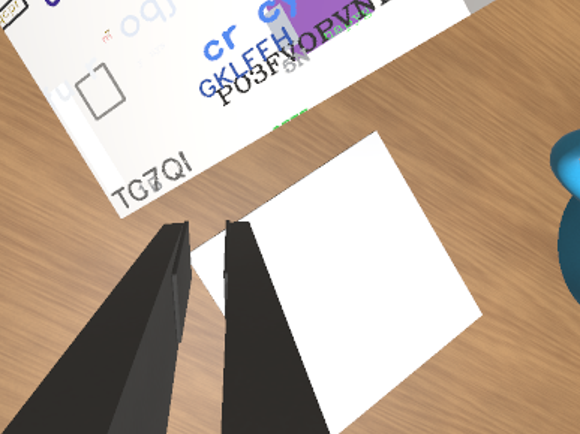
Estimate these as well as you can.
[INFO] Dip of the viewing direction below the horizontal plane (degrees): 72
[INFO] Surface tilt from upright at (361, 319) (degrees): 90
